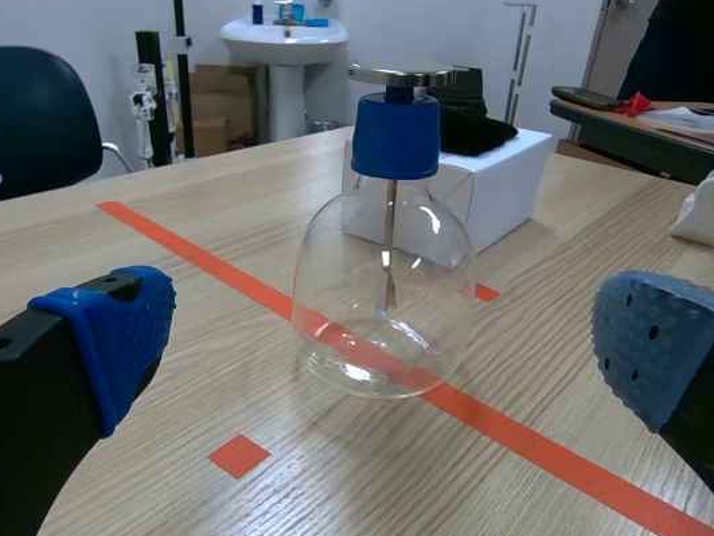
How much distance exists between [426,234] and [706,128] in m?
0.87

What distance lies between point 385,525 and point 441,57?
2.57m

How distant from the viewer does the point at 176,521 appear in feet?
0.64

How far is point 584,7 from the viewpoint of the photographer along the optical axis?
8.272 ft

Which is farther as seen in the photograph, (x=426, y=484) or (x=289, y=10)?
(x=289, y=10)

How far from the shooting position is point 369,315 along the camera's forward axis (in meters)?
0.23

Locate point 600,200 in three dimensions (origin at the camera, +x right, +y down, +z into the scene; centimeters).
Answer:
(25.7, -7.1, 57.4)

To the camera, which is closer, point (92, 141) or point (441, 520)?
point (441, 520)

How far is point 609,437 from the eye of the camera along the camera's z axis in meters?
0.26

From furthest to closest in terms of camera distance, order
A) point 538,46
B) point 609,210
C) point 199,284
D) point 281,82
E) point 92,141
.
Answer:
point 538,46
point 281,82
point 92,141
point 609,210
point 199,284

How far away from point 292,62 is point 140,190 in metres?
1.88

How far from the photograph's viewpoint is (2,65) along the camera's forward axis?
0.72 meters

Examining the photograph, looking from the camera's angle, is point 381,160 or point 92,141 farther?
point 92,141

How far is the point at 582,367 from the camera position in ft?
1.00

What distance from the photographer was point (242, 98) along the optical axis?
94.52 inches

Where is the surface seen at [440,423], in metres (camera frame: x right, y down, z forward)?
(0.040, 0.076, 0.256)

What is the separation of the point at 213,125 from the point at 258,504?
2235 mm

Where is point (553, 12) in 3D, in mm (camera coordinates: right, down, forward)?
(910, -1188, 2553)

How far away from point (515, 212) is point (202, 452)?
344 mm

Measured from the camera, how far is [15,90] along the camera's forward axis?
727 millimetres

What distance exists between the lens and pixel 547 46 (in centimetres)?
261.8

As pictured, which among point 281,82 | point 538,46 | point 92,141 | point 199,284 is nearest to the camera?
point 199,284

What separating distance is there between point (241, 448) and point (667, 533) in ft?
0.59
